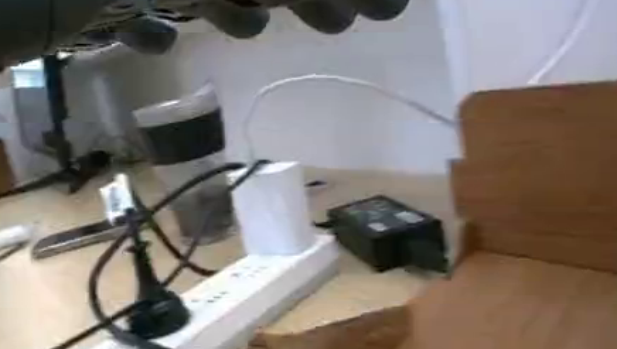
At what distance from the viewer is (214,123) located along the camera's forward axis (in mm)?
562

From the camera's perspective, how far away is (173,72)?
1.040 meters

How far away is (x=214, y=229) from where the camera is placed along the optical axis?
57.2 cm

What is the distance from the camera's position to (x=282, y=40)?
0.798m

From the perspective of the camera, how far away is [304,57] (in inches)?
30.50

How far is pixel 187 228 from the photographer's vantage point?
1.853ft
